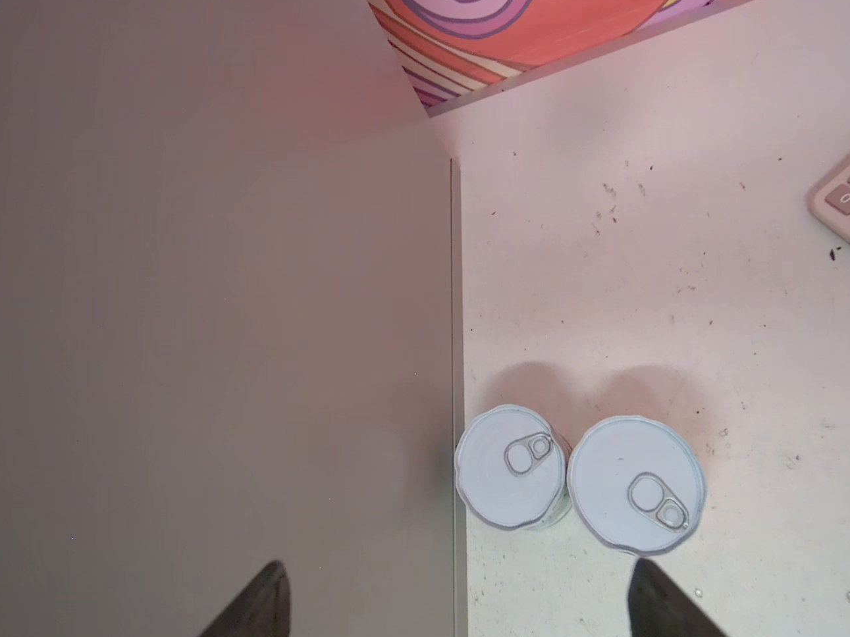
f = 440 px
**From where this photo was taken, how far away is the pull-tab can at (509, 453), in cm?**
29.2

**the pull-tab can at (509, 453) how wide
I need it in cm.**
7.4

